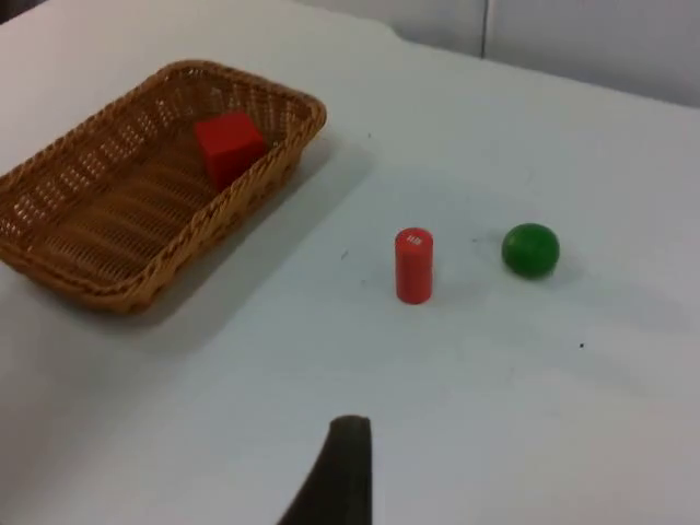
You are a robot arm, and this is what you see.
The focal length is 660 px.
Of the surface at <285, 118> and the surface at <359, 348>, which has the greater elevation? The surface at <285, 118>
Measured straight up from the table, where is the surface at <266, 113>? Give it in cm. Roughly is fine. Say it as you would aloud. Four centimetres
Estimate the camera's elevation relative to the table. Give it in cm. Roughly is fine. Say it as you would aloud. Forty centimetres
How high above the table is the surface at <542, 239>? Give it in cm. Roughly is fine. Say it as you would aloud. Four centimetres
